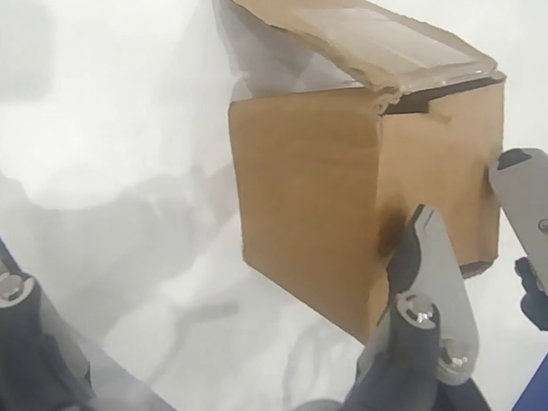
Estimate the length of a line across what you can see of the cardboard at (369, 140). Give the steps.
Real span ≈ 10.8 cm
Edge pixels: (232, 151), (502, 130)
Span in the image = √((502 − 232)² + (151 − 130)²) = 271 px
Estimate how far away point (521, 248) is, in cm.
35.7
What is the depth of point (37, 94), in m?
0.134
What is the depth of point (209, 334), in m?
0.193
